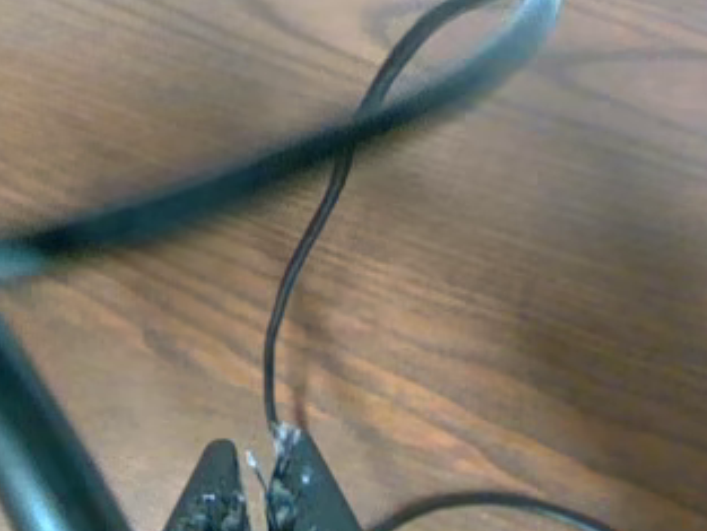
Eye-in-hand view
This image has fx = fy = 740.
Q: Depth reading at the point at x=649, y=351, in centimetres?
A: 39.4 cm
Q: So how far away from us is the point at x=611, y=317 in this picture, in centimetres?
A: 39.9 cm
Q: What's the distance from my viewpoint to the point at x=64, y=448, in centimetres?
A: 5.4 cm
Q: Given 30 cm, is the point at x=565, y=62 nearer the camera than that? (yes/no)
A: no
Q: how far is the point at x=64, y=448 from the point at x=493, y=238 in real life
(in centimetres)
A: 37.1 cm
